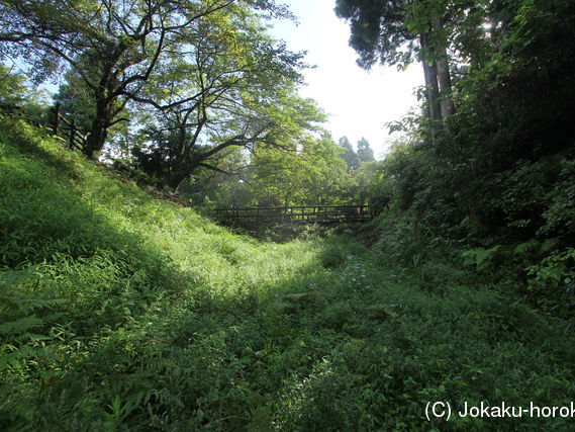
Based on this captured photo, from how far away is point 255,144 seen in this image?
15404 millimetres

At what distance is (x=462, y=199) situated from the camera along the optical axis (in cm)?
548

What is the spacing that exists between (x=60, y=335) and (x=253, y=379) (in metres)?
1.87

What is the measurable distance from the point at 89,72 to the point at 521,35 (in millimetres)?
13352

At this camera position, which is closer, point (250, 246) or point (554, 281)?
point (554, 281)

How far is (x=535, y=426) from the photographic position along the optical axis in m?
1.72

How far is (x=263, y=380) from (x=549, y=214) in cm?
435

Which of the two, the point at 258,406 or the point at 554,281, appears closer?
the point at 258,406

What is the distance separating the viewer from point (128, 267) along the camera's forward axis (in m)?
4.12

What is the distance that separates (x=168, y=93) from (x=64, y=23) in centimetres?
493

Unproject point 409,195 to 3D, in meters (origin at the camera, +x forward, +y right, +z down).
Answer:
(8.87, 4.24, -0.70)

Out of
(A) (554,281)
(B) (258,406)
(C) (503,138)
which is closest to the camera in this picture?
(B) (258,406)

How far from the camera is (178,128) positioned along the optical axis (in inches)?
607

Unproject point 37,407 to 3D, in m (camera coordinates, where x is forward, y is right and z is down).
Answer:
(1.47, -1.40, 1.07)

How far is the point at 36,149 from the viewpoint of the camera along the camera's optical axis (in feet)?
23.8

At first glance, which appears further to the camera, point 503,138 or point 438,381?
point 503,138

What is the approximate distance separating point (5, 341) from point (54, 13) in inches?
373

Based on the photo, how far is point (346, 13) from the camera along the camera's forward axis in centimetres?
1037

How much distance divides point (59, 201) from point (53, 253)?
1.85 meters

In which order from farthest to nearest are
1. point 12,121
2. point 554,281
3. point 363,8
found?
point 363,8 → point 12,121 → point 554,281

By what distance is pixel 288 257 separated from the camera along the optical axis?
786 centimetres

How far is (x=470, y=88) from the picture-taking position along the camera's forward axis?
538cm

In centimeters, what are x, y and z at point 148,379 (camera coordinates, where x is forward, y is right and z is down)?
(209, -112, 132)
